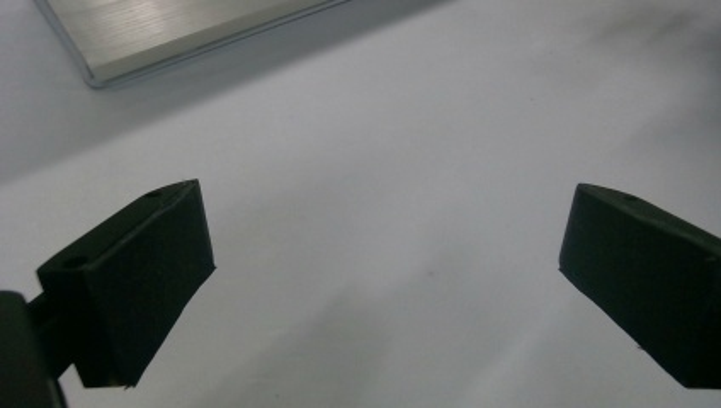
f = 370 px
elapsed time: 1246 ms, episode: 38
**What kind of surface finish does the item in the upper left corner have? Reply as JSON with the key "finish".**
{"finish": "brushed, with fine streaks"}

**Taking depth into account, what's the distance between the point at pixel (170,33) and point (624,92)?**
287 mm.

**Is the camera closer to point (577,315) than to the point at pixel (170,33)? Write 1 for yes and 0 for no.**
1

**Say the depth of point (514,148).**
199 mm.

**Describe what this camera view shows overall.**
Two dark gripper fingers reach in from the left and right sides over a mostly bare, pale surface. Part of a flat, silvery object with a brushed look shows at the top left, and soft shadows fall across the surface.

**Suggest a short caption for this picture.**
Open gripper above a pale surface

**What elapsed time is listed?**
The elapsed time listed is 1246 ms.

